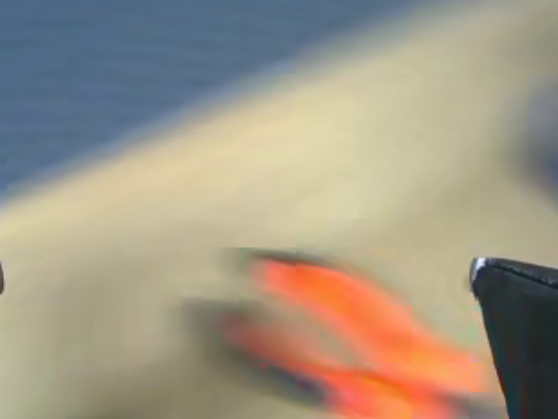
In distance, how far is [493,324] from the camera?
10.8 centimetres

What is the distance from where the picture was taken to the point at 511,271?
10.4cm

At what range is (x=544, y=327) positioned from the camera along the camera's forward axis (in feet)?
0.308

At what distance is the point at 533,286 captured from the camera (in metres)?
0.097
